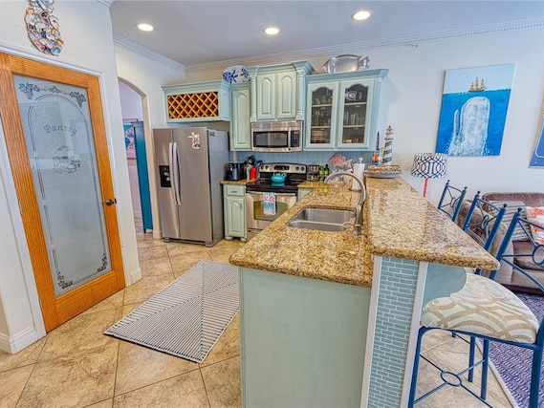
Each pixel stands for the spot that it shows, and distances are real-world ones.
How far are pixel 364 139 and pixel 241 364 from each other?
9.62 ft

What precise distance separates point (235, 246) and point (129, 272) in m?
1.48

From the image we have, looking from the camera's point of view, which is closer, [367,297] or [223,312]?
[367,297]

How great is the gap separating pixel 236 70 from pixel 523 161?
12.1ft

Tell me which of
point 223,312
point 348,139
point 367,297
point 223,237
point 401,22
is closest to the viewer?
point 367,297

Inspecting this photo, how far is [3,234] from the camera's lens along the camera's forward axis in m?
1.66

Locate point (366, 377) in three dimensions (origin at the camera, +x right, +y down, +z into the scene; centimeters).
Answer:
(36, 67, 105)

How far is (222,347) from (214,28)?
10.0 feet

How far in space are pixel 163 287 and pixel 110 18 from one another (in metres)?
2.57

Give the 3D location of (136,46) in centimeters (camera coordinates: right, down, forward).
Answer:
(-171, -197, 324)

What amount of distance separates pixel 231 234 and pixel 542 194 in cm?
375

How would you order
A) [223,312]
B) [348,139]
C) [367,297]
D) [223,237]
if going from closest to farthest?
[367,297] → [223,312] → [348,139] → [223,237]

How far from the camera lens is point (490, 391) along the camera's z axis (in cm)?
161

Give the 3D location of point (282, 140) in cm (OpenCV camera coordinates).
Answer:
(13, -87, 366)

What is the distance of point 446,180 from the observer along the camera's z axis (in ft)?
11.4

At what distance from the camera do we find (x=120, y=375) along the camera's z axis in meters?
1.63

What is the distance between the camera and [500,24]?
2.99 m

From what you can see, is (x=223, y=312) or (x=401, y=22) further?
(x=401, y=22)

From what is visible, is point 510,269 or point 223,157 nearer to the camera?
point 510,269

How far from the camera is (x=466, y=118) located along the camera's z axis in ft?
10.7

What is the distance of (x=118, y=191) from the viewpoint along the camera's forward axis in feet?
8.12

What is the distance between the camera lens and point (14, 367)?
1654 millimetres

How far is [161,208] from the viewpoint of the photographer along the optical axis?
151 inches
